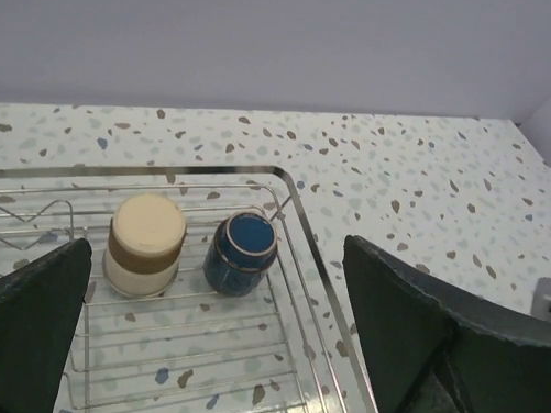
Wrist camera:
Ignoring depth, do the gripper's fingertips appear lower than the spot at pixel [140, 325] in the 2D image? No.
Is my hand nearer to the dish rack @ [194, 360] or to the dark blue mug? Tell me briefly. Pretty sure it's the dark blue mug.
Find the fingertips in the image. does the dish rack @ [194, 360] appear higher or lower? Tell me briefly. The dish rack @ [194, 360] is lower in the image.
